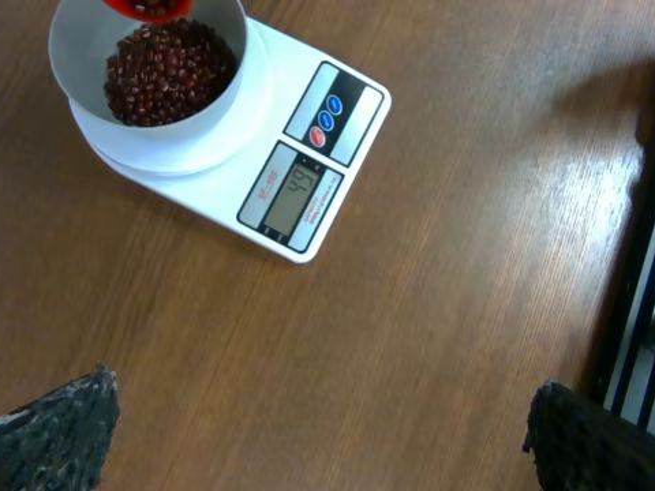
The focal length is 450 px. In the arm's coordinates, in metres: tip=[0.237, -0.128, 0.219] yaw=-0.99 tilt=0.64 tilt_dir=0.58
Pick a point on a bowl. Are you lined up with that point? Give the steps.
Bowl: at (89, 27)
Where the gripper would land, going straight down: (326, 352)
Error right in the picture ≈ -0.160 m
Error up in the picture ≈ 0.209 m
Picture right, in the arm's axes = (cos(yaw), sin(yaw)) = (cos(-0.99), sin(-0.99)) = (0.549, -0.836)
Picture up, in the arm's axes = (-sin(yaw), cos(yaw)) = (0.836, 0.549)
Move = error right · picture right + error up · picture up = -0.160 · (0.549, -0.836) + 0.209 · (0.836, 0.549) = (0.087, 0.249) m
New position = tip + move = (0.237, -0.128) + (0.087, 0.249) = (0.324, 0.121) m
Distance to move = √(0.087² + 0.249²) = 0.264 m
Lined up (within 0.02 m)? 0.264 ≥ 0.02, so no
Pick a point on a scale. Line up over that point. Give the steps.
Scale: at (289, 142)
Where the gripper would land, going straight down: (326, 352)
Error right in the picture ≈ -0.029 m
Error up in the picture ≈ 0.152 m
Picture right, in the arm's axes = (cos(yaw), sin(yaw)) = (cos(-0.99), sin(-0.99)) = (0.549, -0.836)
Picture up, in the arm's axes = (-sin(yaw), cos(yaw)) = (0.836, 0.549)
Move = error right · picture right + error up · picture up = -0.029 · (0.549, -0.836) + 0.152 · (0.836, 0.549) = (0.111, 0.108) m
New position = tip + move = (0.237, -0.128) + (0.111, 0.108) = (0.348, -0.020) m
Distance to move = √(0.111² + 0.108²) = 0.155 m
Lined up already (within 0.02 m)? 0.155 ≥ 0.02, so no
